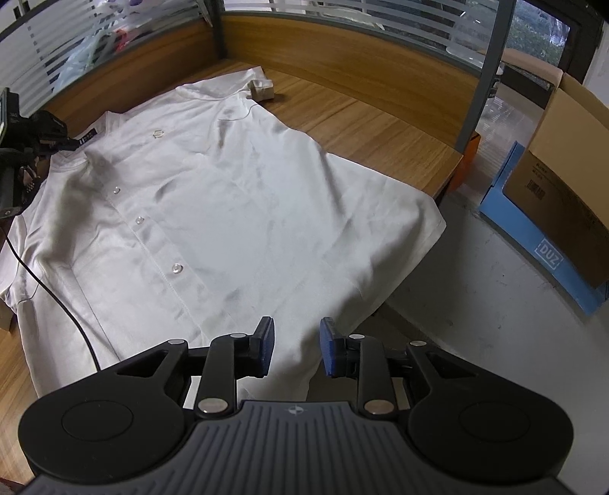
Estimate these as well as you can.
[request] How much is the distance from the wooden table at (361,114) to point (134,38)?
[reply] 50 cm
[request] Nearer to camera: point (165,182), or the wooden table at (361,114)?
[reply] point (165,182)
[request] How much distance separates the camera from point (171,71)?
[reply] 50 cm
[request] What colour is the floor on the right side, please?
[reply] Light grey
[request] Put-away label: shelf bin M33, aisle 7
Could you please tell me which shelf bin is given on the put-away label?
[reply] The shelf bin is M33.
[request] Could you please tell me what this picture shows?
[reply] A white button-front shirt is spread out on a wooden table, with a gripper in the foreground and some boxes on the floor to the right.
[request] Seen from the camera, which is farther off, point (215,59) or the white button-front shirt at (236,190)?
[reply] point (215,59)
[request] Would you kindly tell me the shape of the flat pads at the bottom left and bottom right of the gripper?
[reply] The flat pads are round.
